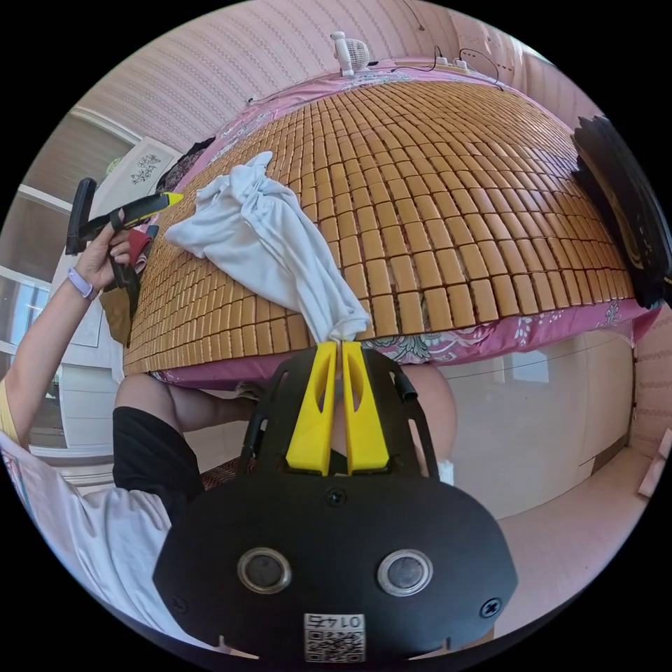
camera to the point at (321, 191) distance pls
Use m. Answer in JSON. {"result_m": 0.225}
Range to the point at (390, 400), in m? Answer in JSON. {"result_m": 0.078}
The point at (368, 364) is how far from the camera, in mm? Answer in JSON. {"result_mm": 97}
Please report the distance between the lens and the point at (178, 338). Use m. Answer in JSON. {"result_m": 0.298}
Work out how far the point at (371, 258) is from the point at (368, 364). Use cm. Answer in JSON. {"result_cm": 13.1}
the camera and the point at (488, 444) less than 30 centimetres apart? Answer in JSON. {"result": false}
